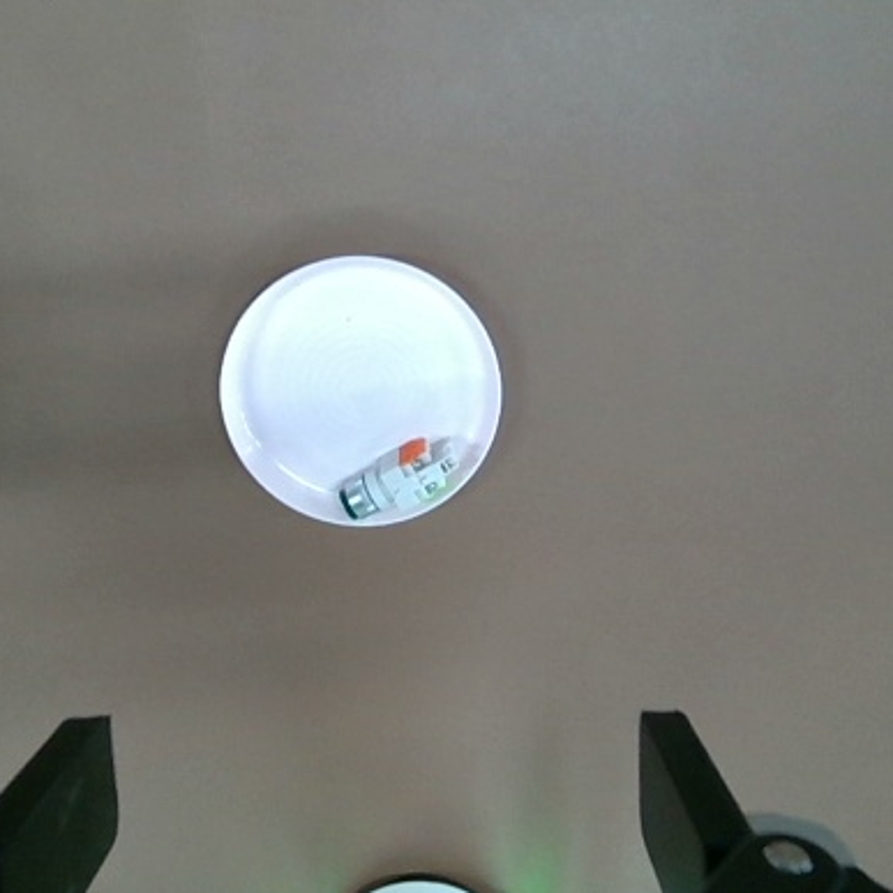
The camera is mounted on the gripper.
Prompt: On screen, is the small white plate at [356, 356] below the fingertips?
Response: no

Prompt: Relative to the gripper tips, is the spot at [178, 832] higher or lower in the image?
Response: lower

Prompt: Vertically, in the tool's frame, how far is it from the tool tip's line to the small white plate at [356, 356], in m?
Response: up: 0.042 metres

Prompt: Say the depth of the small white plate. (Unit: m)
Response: approximately 0.593 metres

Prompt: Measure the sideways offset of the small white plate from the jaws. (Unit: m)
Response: left: 0.038 metres

